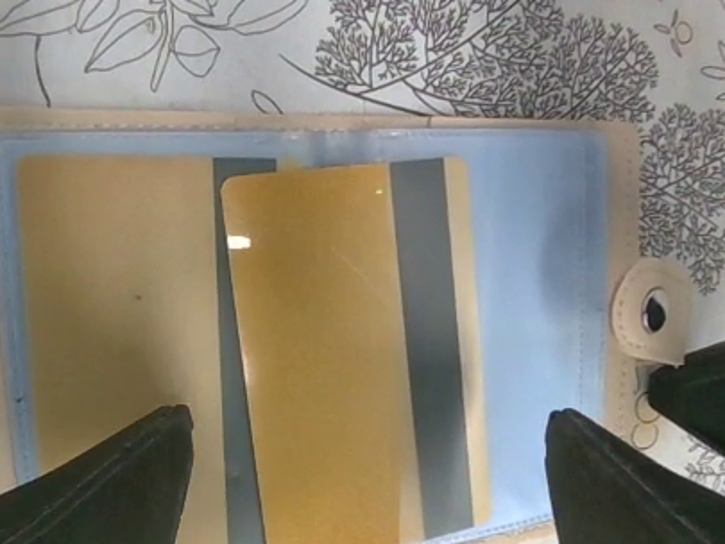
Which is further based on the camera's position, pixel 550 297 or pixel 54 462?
pixel 550 297

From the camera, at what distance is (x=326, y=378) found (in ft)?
0.563

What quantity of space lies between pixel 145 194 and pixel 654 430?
14.6 centimetres

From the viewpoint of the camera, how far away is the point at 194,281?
0.160m

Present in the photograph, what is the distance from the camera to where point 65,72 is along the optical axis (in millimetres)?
150

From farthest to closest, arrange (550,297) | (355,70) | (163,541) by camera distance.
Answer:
(550,297) → (355,70) → (163,541)

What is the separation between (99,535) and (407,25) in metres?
0.125

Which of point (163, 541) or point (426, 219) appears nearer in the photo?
point (163, 541)

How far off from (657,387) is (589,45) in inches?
3.45

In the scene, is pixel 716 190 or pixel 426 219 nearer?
pixel 426 219

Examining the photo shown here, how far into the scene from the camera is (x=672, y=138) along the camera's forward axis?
203 millimetres

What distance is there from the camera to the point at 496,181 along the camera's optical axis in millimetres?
184

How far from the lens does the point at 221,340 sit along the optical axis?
163 millimetres

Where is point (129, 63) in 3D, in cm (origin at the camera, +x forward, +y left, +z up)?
(15.4, 4.5, 4.0)

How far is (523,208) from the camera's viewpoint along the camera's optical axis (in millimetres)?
188

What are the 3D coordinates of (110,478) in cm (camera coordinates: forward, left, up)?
(10.3, 3.4, -2.8)

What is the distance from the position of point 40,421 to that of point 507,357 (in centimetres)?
10.6

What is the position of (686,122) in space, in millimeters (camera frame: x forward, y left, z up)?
(204, -86, 39)

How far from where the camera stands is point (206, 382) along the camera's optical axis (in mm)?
163

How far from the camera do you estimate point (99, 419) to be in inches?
6.11

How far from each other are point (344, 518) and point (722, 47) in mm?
157

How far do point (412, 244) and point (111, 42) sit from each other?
75mm

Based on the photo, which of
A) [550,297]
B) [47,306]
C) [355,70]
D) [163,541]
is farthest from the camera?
[550,297]
